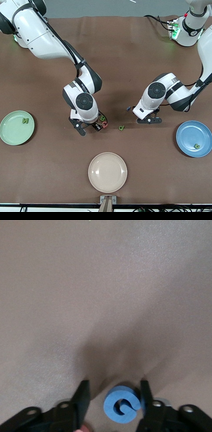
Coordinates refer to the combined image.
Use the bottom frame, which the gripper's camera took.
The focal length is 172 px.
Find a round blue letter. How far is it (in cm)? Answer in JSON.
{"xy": [122, 404], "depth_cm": 15.0}
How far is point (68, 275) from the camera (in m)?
0.142
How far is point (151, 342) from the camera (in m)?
0.148
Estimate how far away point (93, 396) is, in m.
0.156
